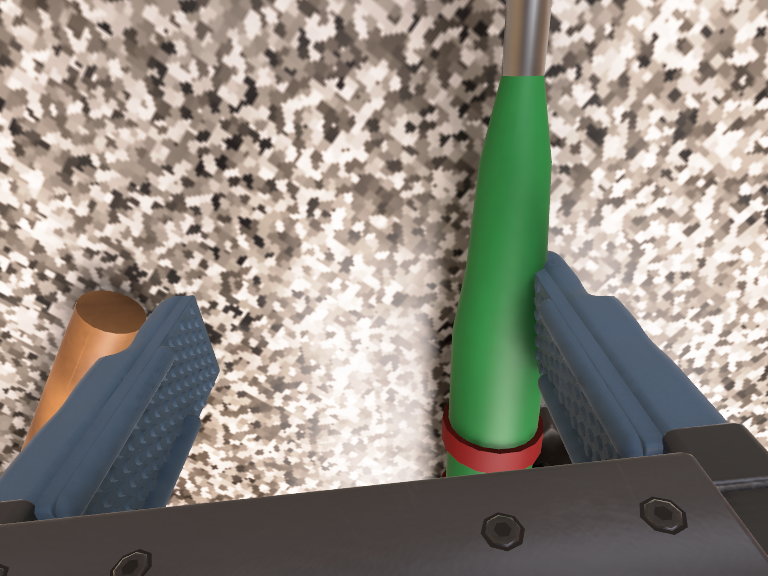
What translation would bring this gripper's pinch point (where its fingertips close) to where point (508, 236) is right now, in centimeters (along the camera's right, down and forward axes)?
(3.8, -2.1, -2.5)

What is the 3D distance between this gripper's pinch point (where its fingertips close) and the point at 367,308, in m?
0.031

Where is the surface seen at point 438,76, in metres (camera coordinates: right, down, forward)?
(0.016, -0.062, 0.149)

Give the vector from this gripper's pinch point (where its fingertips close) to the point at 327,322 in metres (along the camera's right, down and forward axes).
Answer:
(-0.014, 0.005, 0.034)

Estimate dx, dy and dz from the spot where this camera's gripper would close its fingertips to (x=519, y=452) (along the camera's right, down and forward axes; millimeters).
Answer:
(46, 40, -3)

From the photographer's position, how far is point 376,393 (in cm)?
20.2

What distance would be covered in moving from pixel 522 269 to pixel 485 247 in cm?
1.1

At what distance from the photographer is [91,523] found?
0.066m

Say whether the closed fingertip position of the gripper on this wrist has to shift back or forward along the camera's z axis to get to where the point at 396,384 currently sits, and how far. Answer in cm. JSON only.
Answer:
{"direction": "forward", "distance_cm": 4.7}

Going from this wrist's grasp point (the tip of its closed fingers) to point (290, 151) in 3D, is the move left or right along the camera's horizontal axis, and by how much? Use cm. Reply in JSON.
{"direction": "left", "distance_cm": 2.3}

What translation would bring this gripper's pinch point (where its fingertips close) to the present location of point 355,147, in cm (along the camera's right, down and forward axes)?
(-0.2, -5.2, 0.5)

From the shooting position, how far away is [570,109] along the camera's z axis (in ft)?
0.502

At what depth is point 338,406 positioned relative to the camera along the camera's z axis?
205mm

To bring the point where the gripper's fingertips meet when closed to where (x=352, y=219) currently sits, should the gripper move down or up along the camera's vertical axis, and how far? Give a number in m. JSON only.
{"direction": "up", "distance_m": 0.031}

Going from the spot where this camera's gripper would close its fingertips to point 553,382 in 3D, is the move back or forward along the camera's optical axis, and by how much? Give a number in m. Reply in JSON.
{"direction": "back", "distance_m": 0.026}

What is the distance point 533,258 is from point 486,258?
0.47 inches

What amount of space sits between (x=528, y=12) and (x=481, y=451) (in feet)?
0.379

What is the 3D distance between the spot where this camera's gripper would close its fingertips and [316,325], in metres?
0.039

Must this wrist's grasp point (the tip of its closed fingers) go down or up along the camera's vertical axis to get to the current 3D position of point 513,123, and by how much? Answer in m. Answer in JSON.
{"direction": "up", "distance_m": 0.047}

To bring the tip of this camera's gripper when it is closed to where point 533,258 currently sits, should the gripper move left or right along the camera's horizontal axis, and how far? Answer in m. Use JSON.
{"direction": "right", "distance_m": 0.045}
